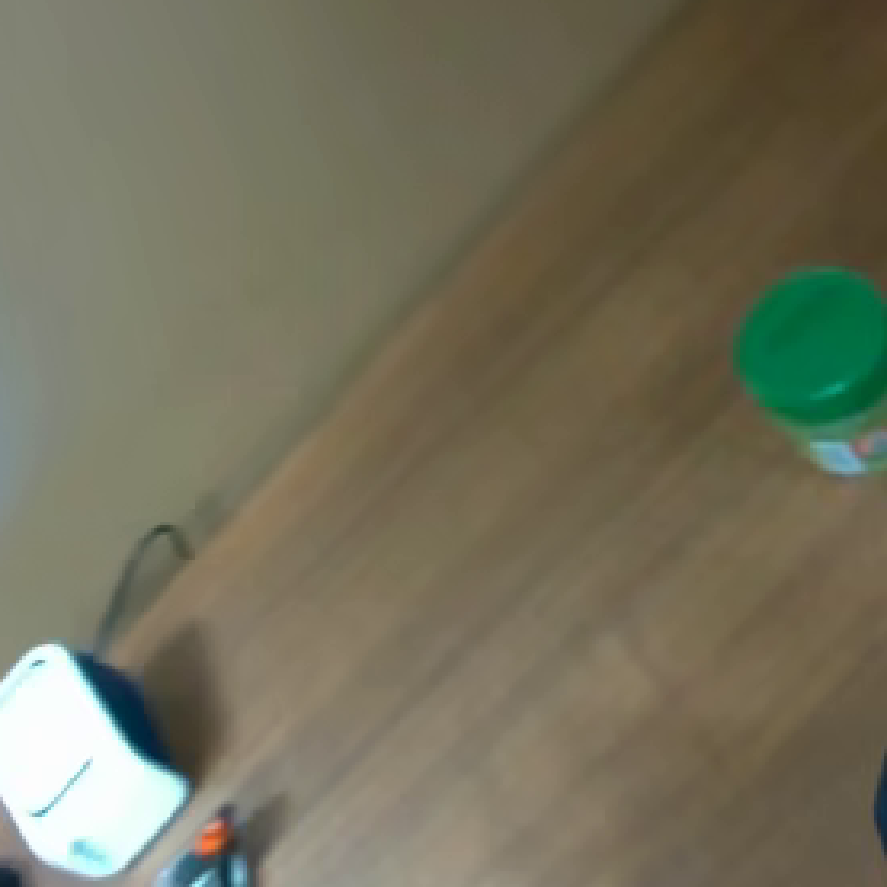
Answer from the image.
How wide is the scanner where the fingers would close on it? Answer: Around 10 centimeters.
